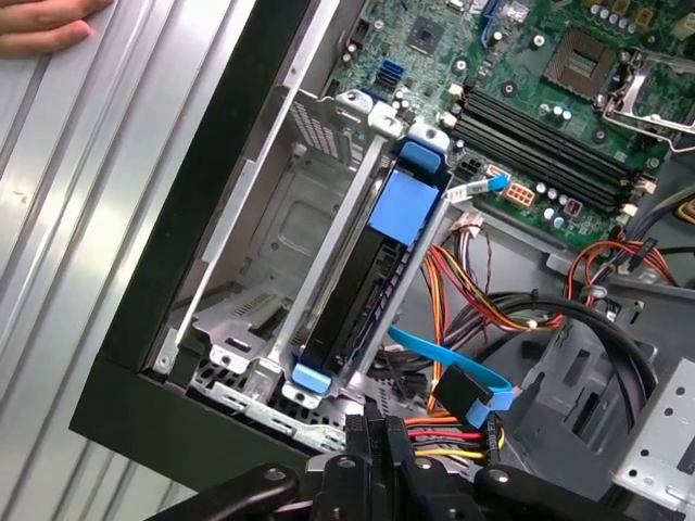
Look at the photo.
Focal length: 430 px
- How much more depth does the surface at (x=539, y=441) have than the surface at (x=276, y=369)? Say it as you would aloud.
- One hundred thirteen millimetres.
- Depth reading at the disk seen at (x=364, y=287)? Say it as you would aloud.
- One hundred eighty-eight millimetres.
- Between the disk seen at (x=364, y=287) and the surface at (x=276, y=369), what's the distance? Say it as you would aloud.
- Fifty-four millimetres.
